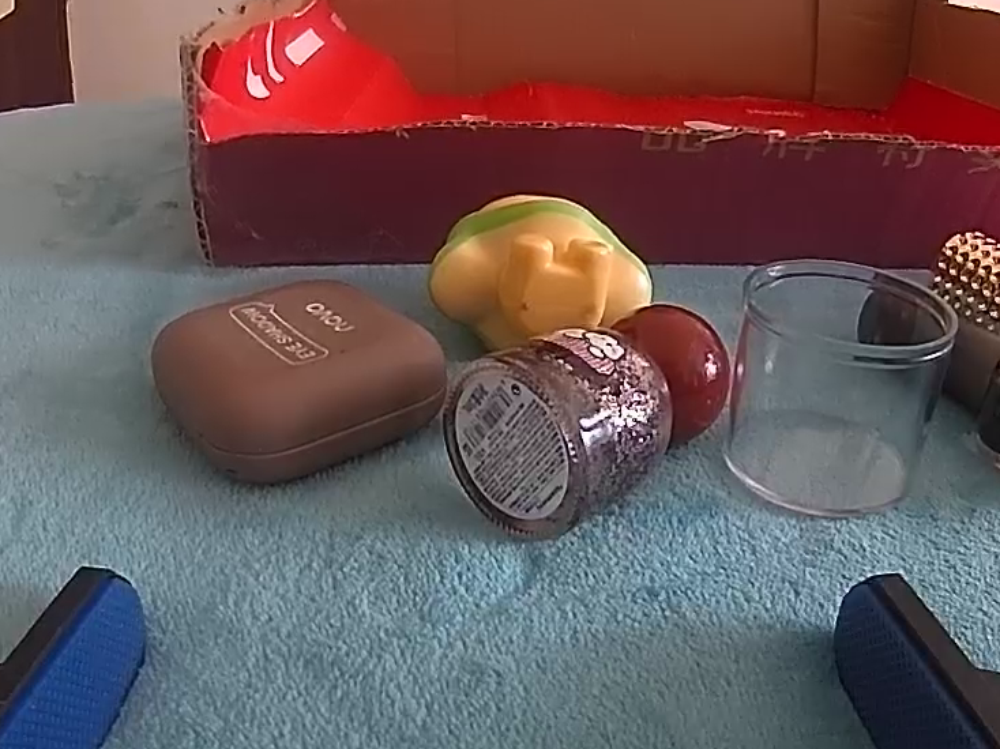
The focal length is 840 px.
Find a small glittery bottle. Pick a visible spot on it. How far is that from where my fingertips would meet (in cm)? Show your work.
Where the fingertips would meet: pixel (483, 561), depth: about 13.1 cm
Small glittery bottle: pixel (556, 422), depth: about 12.2 cm
Forward = object depth - fingertip depth = 12.2 - 13.1 = -0.9 cm
Right of the fingertips: about 1.1 cm
Down from the fingertips: about -2.3 cm
Distance = sqrt(forward^2 + right^2 + down^2) = sqrt((-0.9)^2 + 1.1^2 + (-2.3)^2) = 2.7 cm
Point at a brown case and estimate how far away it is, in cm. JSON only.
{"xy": [290, 379], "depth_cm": 14.0}
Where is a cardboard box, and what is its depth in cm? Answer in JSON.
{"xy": [767, 53], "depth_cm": 45.1}
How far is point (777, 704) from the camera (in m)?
0.097
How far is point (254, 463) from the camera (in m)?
0.136
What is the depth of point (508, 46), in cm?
44.8
